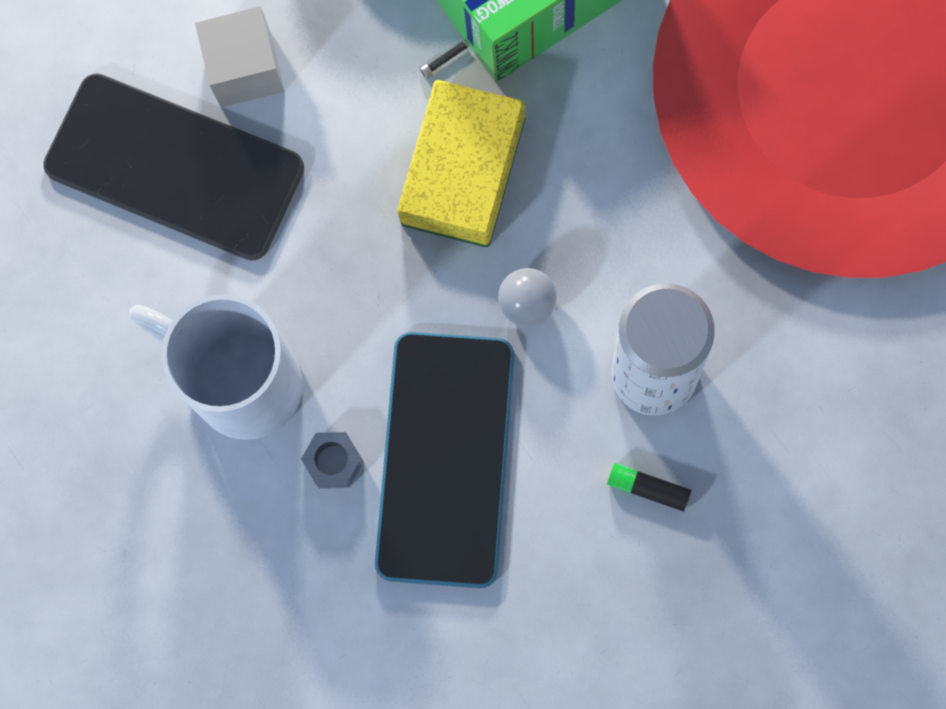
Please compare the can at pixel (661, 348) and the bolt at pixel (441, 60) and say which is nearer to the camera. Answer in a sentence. Between the can at pixel (661, 348) and the bolt at pixel (441, 60), the one closer to the camera is the can.
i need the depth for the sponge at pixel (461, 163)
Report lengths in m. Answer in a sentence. The estimated depth of the sponge at pixel (461, 163) from the camera is 1.191 metres.
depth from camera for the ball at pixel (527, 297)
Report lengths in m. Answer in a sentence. The distance from the camera to the ball at pixel (527, 297) is 1.166 metres.
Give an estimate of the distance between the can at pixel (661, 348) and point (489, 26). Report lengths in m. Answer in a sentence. The 3D distance between the can at pixel (661, 348) and point (489, 26) comes to 0.243 metres.
